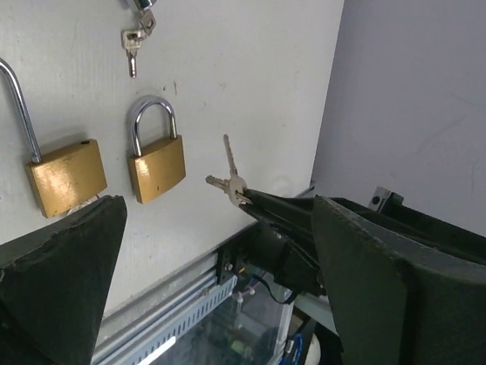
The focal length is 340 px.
Question: If you cut the photo in half but wanted to keep the brass padlock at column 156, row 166, which half would you keep, left or right?
Answer: left

Question: Which of the image's two halves, left or right, should you print if you want the brass padlock in the print?
Answer: left

